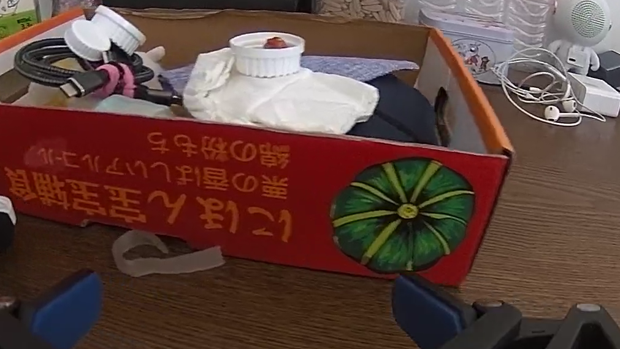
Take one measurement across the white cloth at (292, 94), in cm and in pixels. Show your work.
True size: about 9.7 cm
Opposite edges: (189, 80), (376, 106)
Size in pixels = sqrt((376 - 189)^2 + (106 - 80)^2) = 189 px
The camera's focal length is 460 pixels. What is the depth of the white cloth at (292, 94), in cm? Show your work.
Distance = focal length * true size / size in pixels = 460 * 9.7 / 189 = 23.6 cm
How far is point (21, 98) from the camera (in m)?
0.322
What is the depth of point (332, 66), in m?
0.271
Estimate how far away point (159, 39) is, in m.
0.403
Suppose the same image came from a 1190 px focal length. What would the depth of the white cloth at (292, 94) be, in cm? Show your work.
Distance = focal length * true size / size in pixels = 1190 * 9.7 / 189 = 61.1 cm
